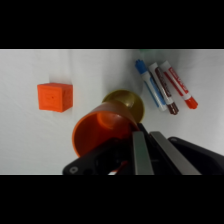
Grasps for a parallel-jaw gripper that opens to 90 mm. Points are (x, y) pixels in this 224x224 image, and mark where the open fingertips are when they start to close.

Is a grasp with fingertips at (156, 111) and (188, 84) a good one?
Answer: Yes

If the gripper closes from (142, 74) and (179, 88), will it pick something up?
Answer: No

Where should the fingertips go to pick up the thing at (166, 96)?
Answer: [[146, 99], [181, 73]]

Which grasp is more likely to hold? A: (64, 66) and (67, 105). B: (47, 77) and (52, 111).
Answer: B

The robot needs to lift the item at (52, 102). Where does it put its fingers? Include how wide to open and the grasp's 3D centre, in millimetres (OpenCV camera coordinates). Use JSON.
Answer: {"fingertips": [[59, 77], [60, 114]], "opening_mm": 89, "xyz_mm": [-126, -40, 290]}

